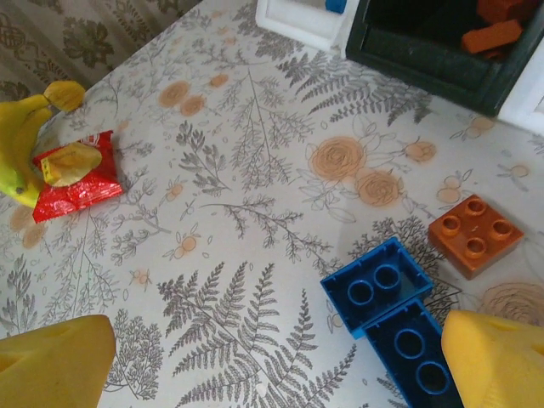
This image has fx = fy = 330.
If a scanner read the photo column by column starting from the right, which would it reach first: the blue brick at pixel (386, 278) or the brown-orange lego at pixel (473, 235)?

the brown-orange lego

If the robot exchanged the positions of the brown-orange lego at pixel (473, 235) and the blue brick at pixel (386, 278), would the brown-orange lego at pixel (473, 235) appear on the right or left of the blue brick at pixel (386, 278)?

left

